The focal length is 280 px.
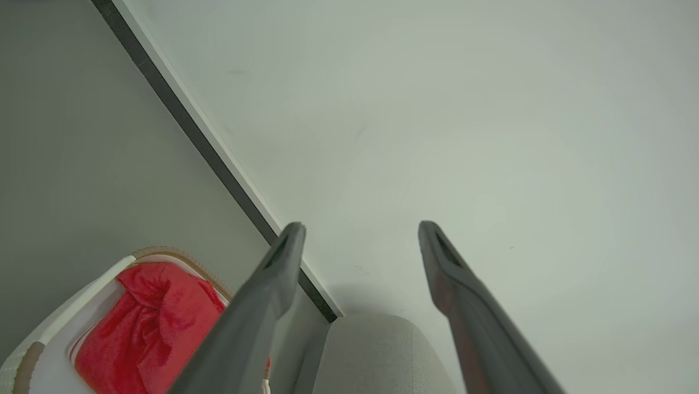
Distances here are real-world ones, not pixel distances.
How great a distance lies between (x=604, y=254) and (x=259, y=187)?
85.7 cm

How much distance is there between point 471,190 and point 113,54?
790mm

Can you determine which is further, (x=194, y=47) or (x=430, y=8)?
(x=194, y=47)

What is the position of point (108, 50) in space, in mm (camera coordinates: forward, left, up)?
(542, 471, 287)

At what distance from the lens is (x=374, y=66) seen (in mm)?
524

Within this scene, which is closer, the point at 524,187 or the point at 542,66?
the point at 542,66

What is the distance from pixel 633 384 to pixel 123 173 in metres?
1.582

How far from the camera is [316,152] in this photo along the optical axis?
627mm

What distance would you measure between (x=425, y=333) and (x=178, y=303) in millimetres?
768

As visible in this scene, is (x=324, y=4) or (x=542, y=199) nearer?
(x=324, y=4)

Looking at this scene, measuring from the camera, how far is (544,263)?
677mm

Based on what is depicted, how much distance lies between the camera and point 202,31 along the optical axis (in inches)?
21.21

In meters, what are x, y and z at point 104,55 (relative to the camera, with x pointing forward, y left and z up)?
(0.533, 0.472, 0.274)

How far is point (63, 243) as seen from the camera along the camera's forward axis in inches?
15.28

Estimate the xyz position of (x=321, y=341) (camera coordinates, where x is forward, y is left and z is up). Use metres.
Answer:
(0.713, 0.073, -0.378)

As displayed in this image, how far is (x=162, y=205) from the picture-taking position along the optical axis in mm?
546

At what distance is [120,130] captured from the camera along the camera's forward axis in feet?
1.702

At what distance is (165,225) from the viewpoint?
539mm

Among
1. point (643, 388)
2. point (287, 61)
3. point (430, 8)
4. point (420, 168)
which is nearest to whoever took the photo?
point (430, 8)

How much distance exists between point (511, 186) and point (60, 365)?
773 millimetres

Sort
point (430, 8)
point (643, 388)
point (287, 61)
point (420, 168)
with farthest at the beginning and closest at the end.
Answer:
point (643, 388) > point (420, 168) > point (287, 61) > point (430, 8)

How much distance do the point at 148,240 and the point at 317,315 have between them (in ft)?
1.816

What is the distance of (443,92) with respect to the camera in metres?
0.526
